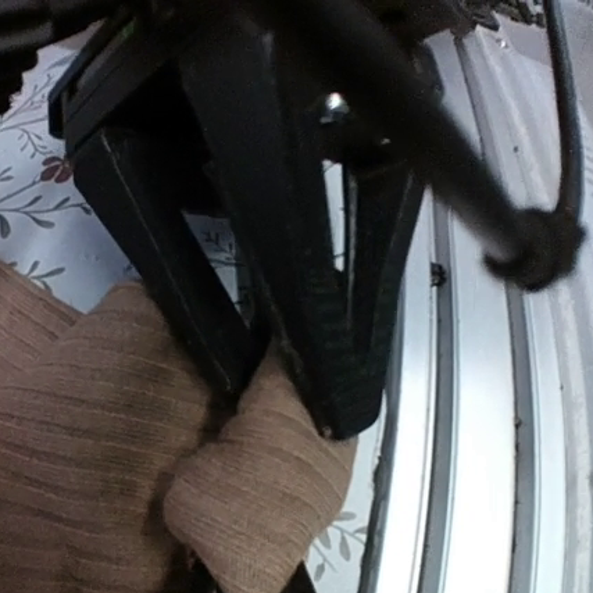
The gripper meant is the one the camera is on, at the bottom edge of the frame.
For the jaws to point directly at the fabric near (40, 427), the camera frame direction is up.
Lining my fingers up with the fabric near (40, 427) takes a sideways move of 4.9 cm left.
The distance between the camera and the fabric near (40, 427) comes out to 10.2 cm.
